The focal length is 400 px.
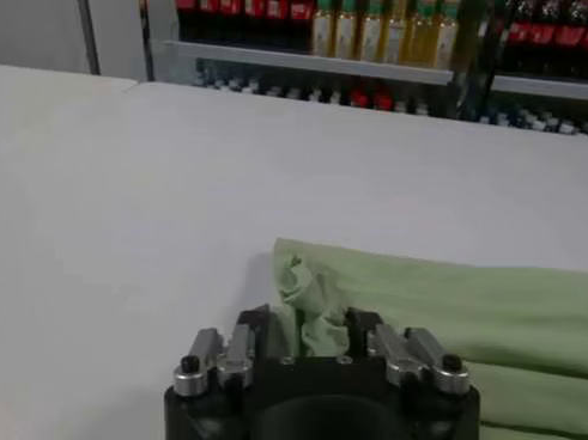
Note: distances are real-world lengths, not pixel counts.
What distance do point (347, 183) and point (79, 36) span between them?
6.680 ft

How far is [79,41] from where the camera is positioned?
1.896m

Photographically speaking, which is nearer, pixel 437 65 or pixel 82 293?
pixel 82 293

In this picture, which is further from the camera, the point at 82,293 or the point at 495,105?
the point at 495,105

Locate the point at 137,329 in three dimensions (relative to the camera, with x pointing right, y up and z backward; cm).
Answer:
(-9.1, -6.4, -22.6)

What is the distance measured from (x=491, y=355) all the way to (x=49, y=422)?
236mm

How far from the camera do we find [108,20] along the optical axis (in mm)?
1826

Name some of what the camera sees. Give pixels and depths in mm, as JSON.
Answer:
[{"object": "shirt", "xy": [476, 324], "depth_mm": 241}]

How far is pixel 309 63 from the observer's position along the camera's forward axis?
1204 mm

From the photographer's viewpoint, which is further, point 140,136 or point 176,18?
point 176,18

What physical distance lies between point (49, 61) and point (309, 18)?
5.011 feet

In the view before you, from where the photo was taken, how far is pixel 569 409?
0.649ft

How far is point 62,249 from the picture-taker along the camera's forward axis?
0.277m

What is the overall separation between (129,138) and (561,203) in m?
0.455

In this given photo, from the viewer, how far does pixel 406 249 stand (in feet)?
1.020

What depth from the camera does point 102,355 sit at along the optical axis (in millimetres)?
209

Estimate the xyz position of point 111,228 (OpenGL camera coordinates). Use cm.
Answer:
(-14.1, -0.7, -30.1)

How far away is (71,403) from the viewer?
0.610 feet
